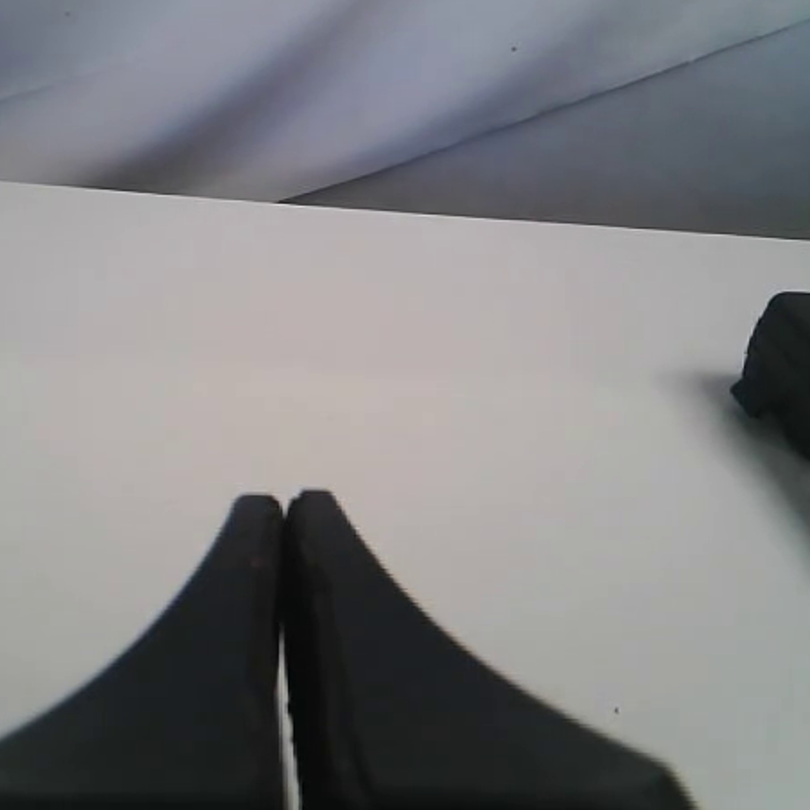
The left-right offset of the black carrying case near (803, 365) with respect to the end effector is 253 mm to the right.
